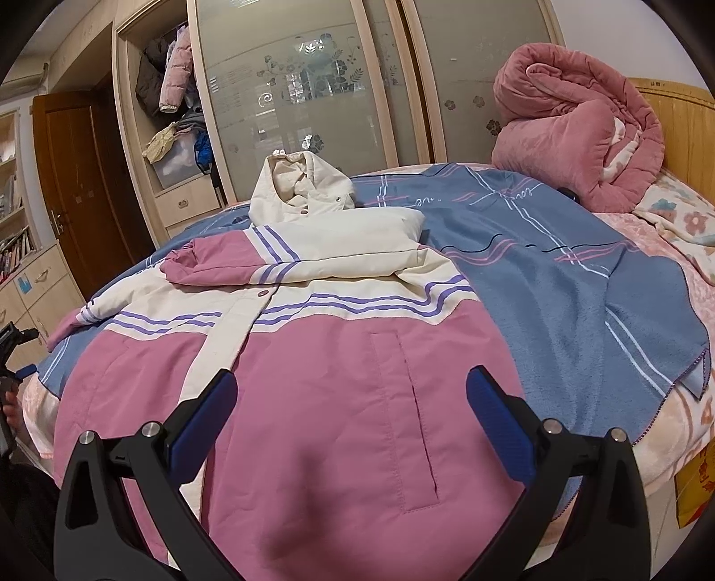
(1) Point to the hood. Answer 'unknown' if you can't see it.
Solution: x=300, y=188
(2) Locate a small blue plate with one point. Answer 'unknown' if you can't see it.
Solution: unknown
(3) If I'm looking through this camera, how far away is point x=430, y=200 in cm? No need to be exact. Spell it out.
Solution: sixty-two centimetres
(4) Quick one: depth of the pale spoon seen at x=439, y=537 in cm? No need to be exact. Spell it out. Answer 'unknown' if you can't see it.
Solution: unknown
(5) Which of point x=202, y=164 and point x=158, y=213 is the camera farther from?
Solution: point x=158, y=213
